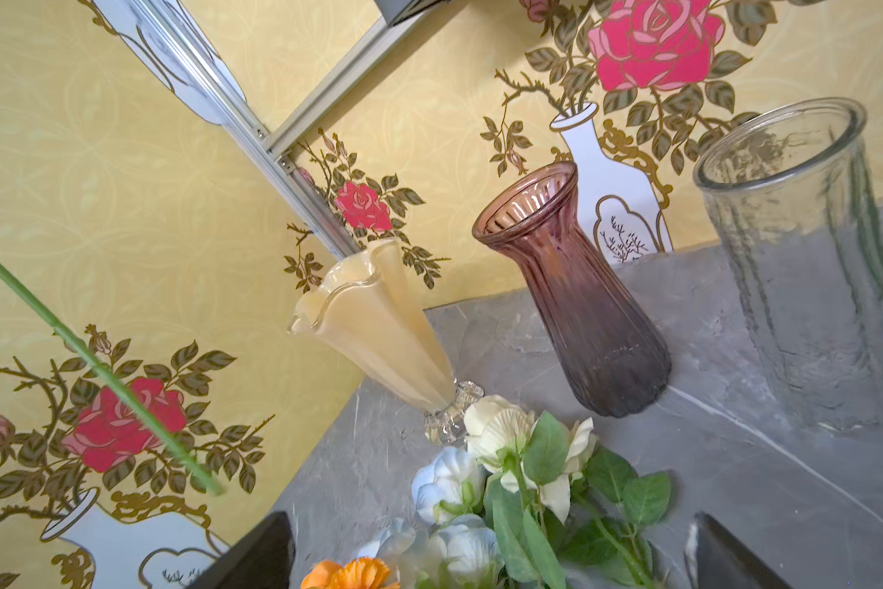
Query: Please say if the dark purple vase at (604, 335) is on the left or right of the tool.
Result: right
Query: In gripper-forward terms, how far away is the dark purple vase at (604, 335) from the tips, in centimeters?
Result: 24.1
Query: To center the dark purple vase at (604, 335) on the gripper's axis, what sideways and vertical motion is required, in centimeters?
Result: right by 10.3; down by 9.4
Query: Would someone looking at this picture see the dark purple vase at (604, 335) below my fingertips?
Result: no
